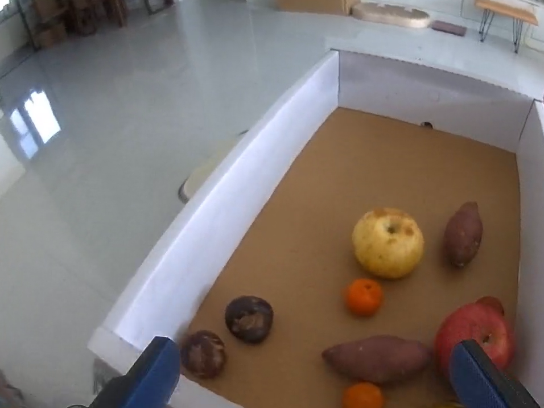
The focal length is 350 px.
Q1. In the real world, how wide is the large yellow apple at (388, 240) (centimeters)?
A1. 6.4 cm

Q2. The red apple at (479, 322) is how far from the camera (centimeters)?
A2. 24.5 cm

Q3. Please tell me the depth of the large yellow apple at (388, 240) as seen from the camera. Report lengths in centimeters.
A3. 30.3 cm

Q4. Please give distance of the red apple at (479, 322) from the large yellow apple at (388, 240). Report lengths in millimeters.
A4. 107 mm

